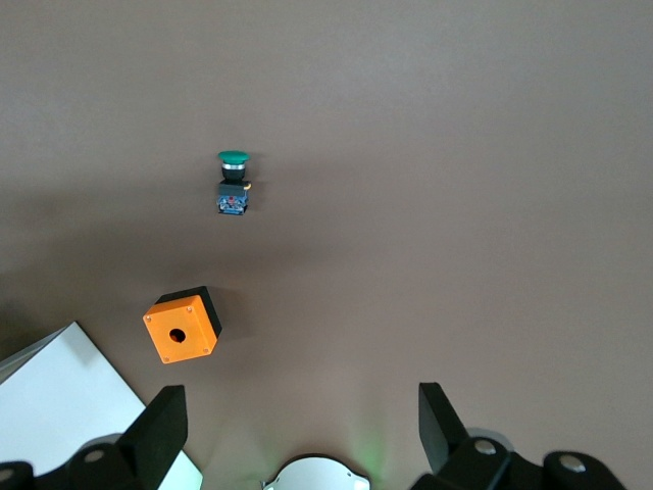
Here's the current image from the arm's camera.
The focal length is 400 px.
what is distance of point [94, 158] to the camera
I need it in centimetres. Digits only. 51.6
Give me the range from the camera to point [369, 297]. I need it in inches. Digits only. 22.9
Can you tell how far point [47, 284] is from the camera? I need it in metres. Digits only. 0.574
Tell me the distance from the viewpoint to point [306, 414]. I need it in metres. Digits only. 0.654
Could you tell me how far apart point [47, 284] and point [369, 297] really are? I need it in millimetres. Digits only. 474
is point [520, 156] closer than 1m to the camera yes
